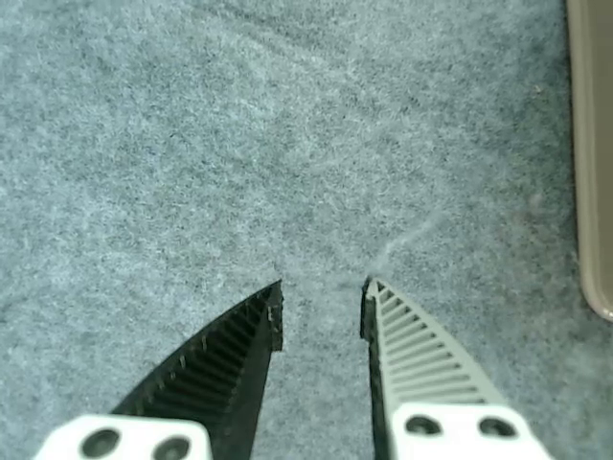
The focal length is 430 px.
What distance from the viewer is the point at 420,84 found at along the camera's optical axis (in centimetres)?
15.7

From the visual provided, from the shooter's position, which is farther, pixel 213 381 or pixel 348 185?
pixel 348 185

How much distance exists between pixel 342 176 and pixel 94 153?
9.1 cm

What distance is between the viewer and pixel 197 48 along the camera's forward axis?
157 mm

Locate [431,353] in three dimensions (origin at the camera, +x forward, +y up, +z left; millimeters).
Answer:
(95, -27, -28)

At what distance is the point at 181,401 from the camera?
8.3 cm

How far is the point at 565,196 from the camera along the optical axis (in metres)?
0.158

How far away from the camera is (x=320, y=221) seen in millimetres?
159

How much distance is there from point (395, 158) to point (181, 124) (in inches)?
3.10

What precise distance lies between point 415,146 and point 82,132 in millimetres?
121

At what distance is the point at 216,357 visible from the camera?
0.098 meters

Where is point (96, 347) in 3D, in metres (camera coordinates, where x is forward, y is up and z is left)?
(0.163, -0.044, 0.078)

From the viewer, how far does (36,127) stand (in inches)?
6.25

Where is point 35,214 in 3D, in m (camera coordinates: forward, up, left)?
(0.160, 0.006, 0.100)

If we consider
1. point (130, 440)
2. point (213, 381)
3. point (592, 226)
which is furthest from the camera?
point (592, 226)

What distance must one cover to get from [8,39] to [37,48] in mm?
12

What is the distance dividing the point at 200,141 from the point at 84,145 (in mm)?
42

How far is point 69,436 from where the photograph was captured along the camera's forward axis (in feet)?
0.232

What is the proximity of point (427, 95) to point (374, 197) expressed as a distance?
0.136ft

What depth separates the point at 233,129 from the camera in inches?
6.22

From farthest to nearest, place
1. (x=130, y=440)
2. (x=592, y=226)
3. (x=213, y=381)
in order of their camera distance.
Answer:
(x=592, y=226) > (x=213, y=381) > (x=130, y=440)

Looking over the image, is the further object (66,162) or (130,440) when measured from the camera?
(66,162)

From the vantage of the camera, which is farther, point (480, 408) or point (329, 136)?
point (329, 136)
